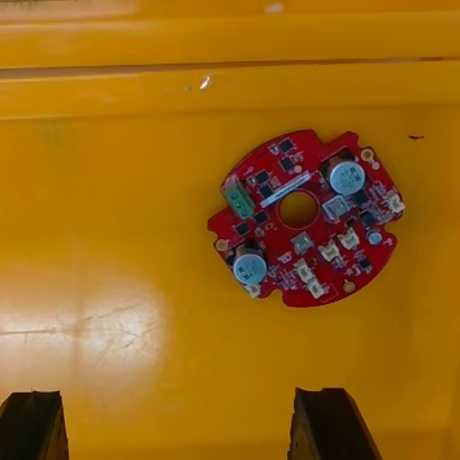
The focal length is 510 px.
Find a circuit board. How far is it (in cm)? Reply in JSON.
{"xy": [347, 237], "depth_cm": 25.0}
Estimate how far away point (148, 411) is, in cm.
30.6
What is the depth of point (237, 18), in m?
0.167
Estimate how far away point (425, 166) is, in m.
0.257
